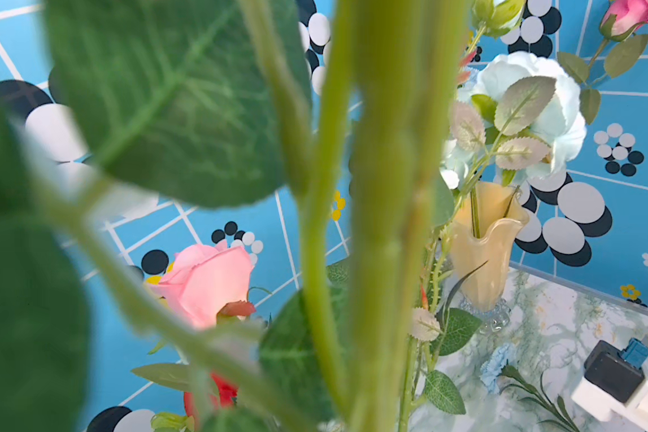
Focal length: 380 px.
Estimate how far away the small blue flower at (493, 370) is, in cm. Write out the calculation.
True size ≈ 7.0 cm
Edges: (486, 387), (504, 344)
Size in the image = √((504 − 486)² + (387 − 344)²) = 47 px
Distance from the camera = focal length × true size / size in the image = 380 × 7.0 / 47 = 56.6 cm
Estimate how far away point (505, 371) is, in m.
0.57
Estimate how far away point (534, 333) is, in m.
0.65
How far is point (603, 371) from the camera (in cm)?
28.0
